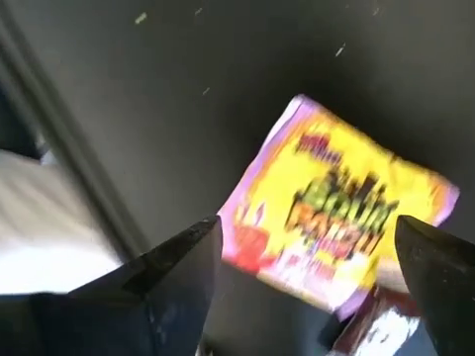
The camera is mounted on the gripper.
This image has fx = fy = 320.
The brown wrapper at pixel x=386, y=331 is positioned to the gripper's right.
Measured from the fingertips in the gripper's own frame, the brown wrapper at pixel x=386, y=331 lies 3.7 cm right, 6.1 cm down and 1.5 cm forward.
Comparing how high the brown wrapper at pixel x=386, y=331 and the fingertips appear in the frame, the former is lower.
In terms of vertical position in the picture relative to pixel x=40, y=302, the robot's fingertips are further up.
